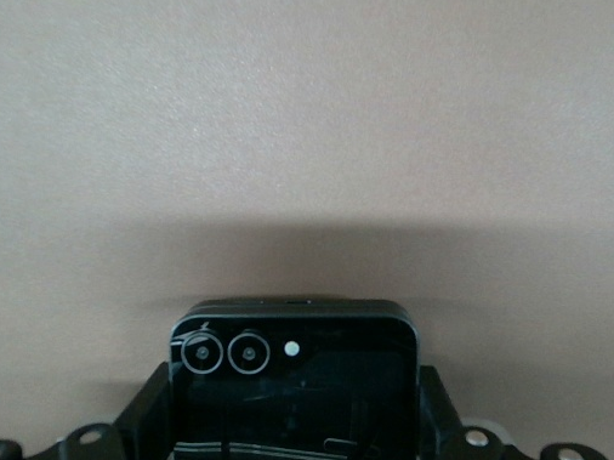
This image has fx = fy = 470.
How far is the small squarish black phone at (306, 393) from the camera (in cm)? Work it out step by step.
Physical span ≈ 7.0 cm
Edge pixels: (172, 393), (418, 393)
Span in pixels = 418 - 172 = 246 px
Depth = focal length * physical span / span in pixels = 470 * 7.0 / 246 = 13.4 cm
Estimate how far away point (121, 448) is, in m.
0.107
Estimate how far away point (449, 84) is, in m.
0.159
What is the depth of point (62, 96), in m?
0.150
